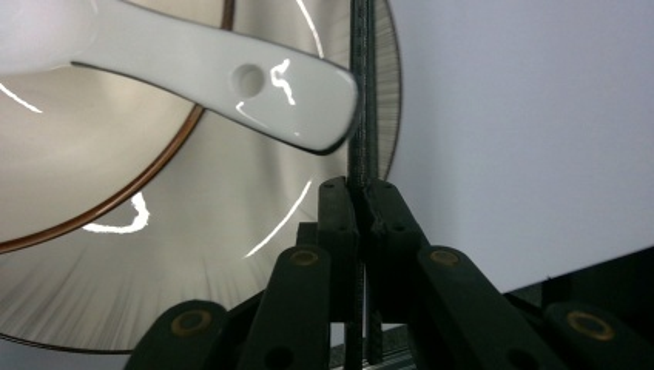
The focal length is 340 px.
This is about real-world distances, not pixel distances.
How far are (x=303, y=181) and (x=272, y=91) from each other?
83 mm

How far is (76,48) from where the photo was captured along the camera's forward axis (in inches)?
3.06

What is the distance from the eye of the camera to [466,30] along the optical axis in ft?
0.54

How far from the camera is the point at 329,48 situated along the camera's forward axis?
0.437ft

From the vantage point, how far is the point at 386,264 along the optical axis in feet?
0.25

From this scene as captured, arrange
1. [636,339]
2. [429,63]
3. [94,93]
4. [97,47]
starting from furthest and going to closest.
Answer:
[429,63] > [94,93] > [97,47] > [636,339]

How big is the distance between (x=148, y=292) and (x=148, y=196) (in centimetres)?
3.8

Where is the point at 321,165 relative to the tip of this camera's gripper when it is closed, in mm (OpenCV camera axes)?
(-11, -15, 31)

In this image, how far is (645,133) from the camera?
204mm

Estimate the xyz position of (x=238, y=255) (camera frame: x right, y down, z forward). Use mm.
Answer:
(-37, 30, 141)

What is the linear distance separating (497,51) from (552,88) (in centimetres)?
4.1

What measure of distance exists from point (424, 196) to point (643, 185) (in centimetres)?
15.6

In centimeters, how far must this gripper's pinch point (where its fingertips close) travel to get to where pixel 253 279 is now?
5.8

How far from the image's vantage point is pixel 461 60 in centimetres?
16.5

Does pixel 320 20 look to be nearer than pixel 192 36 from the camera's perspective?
No

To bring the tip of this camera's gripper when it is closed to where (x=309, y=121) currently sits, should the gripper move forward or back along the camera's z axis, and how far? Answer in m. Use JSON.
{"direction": "back", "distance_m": 0.050}

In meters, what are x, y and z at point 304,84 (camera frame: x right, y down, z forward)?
(-0.004, -0.019, 0.062)

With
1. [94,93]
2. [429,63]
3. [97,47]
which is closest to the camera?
[97,47]

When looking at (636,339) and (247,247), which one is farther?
(247,247)

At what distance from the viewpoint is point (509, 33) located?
0.555 feet

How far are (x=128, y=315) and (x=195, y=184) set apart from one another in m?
0.06

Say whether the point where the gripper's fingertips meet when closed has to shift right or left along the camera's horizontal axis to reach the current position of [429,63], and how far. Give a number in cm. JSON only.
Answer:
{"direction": "right", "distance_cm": 4.1}

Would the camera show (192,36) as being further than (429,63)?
No

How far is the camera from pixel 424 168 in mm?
169

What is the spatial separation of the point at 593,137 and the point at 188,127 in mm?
223

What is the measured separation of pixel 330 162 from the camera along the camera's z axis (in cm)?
14.3

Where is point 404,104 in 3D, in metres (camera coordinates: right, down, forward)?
(0.038, -0.039, 0.161)
